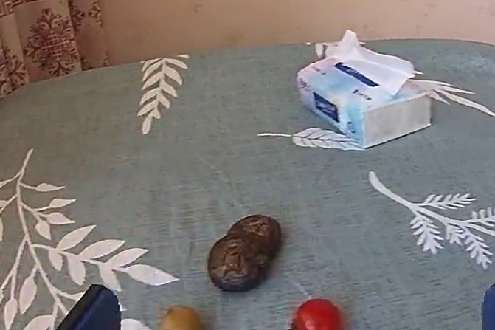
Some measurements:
Which would you need a smaller bag to carry, the tissue box located at <372, 114> or the dark wrinkled fruit located at <237, 264>?

the dark wrinkled fruit

Would a sleeve tailored to the dark wrinkled fruit located at <237, 264> be too loose on the tissue box located at <372, 114>?

no

If the picture were mirrored top-to-bottom, would the dark wrinkled fruit located at <237, 264> then sit nearer the bottom edge than the small tan fruit located at <180, 328>?

yes

